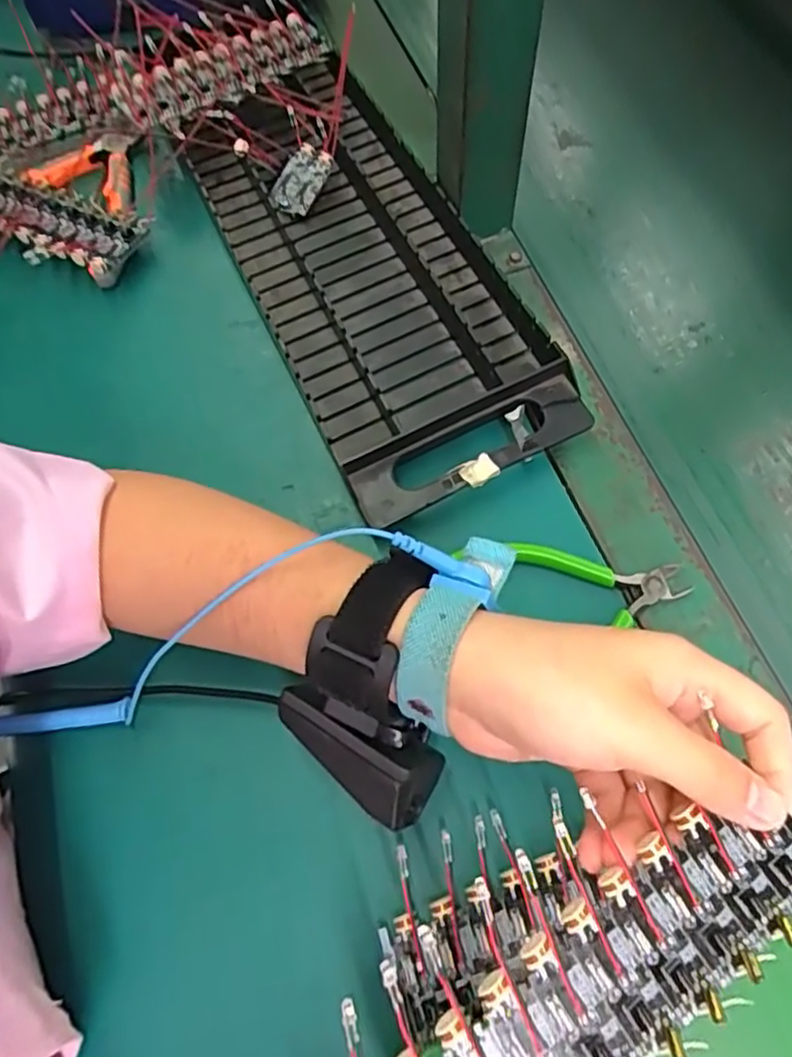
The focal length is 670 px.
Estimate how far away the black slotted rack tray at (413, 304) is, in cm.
42.6
